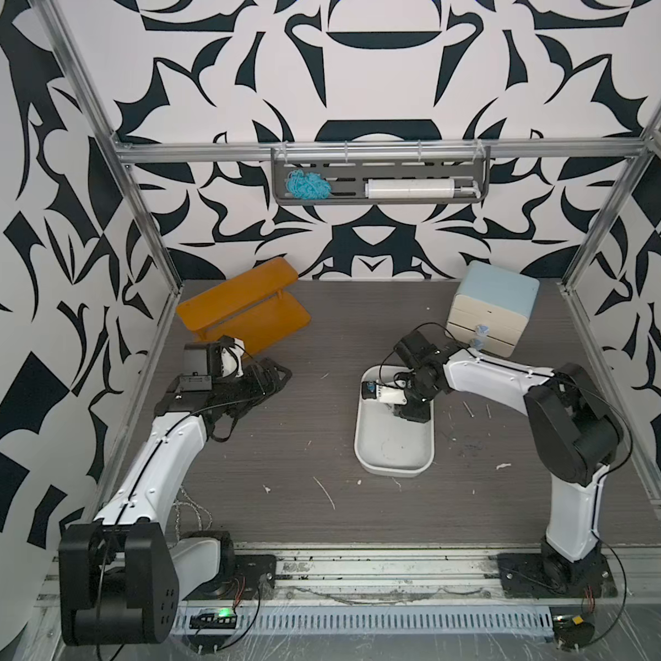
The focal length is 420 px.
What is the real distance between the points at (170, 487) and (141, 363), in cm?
69.9
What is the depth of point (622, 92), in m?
0.869
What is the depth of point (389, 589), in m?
0.742
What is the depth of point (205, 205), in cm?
106.5
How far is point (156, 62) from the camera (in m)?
0.815
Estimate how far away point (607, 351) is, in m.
1.109
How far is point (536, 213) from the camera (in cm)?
109.8
